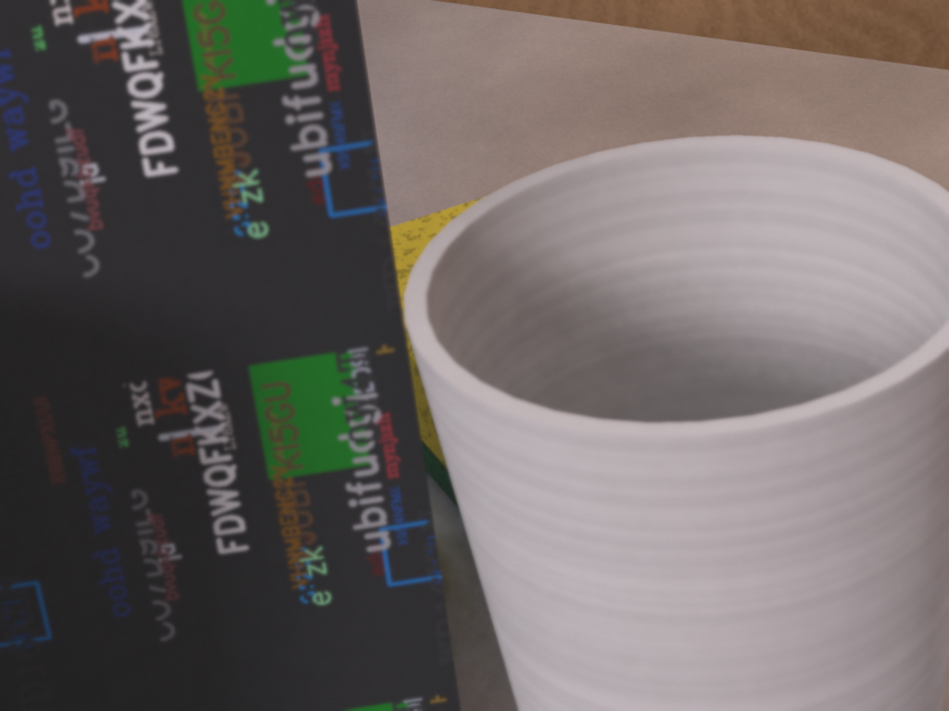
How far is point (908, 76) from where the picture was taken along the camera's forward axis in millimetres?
655

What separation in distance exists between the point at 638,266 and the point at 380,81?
0.256 m

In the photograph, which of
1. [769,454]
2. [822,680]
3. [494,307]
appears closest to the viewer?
[769,454]

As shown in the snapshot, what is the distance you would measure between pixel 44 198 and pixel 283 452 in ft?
0.175

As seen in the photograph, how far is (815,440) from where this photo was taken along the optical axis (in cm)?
36.7

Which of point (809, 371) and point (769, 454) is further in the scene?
point (809, 371)

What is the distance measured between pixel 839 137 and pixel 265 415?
9.46 inches

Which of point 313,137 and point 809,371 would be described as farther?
point 809,371

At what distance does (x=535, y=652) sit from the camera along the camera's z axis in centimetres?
40.4

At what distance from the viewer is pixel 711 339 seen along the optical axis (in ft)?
1.446

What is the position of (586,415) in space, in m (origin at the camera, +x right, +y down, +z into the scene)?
(0.017, 0.009, 0.440)

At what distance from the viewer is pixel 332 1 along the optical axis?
39.5cm

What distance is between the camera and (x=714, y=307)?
43.8 cm

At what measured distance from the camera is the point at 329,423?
42.9 centimetres

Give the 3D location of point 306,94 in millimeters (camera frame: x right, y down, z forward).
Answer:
(-23, -35, 401)

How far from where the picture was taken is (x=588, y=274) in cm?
43.3

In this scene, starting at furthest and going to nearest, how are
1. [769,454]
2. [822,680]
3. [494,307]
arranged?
1. [494,307]
2. [822,680]
3. [769,454]

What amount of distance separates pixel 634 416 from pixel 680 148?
0.140 feet

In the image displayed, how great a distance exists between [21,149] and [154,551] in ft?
0.225

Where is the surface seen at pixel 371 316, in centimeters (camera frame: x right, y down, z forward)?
(-1.5, -0.6, 42.0)

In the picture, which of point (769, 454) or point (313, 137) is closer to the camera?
point (769, 454)

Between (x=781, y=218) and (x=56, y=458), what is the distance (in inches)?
4.34

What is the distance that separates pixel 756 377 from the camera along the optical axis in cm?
44.2
